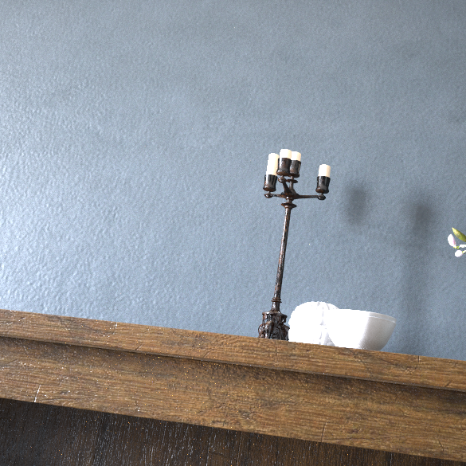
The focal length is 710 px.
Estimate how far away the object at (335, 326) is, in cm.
121.8
